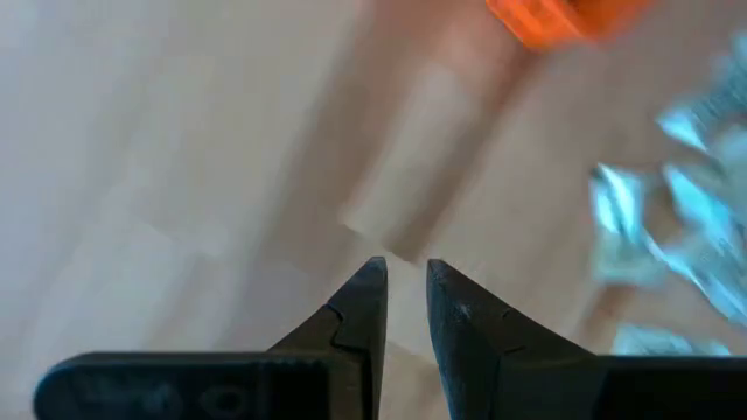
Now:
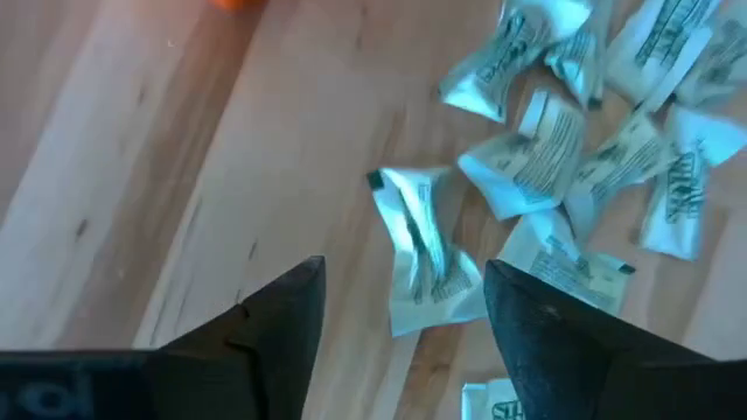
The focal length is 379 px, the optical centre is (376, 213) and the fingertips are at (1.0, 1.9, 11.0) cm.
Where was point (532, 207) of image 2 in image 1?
[715, 221]
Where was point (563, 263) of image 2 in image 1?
[728, 263]
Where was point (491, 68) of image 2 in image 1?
[709, 109]
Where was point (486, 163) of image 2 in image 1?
[692, 183]
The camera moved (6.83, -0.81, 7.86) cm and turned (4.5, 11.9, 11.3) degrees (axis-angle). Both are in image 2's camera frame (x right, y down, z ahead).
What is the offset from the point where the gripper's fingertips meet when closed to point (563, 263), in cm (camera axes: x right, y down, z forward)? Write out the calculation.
Same point in image 1: (728, 263)
Lens distortion: too large to triangulate
Estimated depth ~ 14.1 cm
Right of the camera = (x - centre x) * depth / focal length = (563 - 376) * 14.1 / 379 = 7.0 cm
Down from the camera = (y - centre y) * depth / focal length = (263 - 213) * 14.1 / 379 = 1.9 cm
Offset = (right, down, depth) - fingertips = (7.0, 1.9, 14.1) - (1.0, 1.9, 11.0) = (6.0, 0.0, 3.1) cm
Would closing now pinch that exact spot? no
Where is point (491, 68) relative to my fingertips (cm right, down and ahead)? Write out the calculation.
Same point in image 1: (709, 109)
Lens distortion: small
Without the rotation = (709, 109) rotated by (-4.5, -11.9, -11.3) degrees = (566, 105)
Disparity in x = 566 - 491 = 75 px
Pixels from centre = 566 - 376 = 190 px
Depth = (focal length * move right - pixels from centre * move ahead) / disparity = (379 * 6.83 - 190 * 7.86) / 75 = (2588.57 - 1493.4) / 75 = 1095.17 / 75 = 14.6 cm
Right of the camera = (x - centre x) * depth / focal length = (491 - 376) * 14.6 / 379 = 4.4 cm
Down from the camera = (y - centre y) * depth / focal length = (68 - 213) * 14.6 / 379 = -5.6 cm
Offset = (right, down, depth) - fingertips = (4.4, -5.6, 14.6) - (1.0, 1.9, 11.0) = (3.4, -7.5, 3.6) cm
Would closing now pinch that exact spot? no
